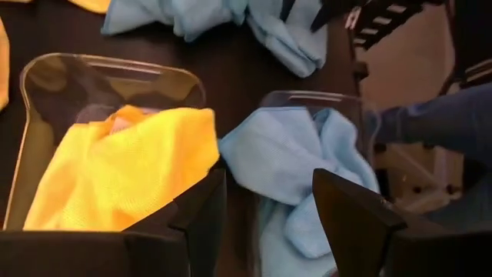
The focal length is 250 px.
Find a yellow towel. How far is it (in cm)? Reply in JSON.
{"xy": [131, 158], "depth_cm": 21.4}
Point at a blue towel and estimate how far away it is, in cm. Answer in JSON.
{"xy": [284, 143], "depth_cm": 26.9}
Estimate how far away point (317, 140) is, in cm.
30.7
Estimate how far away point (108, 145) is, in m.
0.225
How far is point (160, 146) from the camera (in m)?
0.213
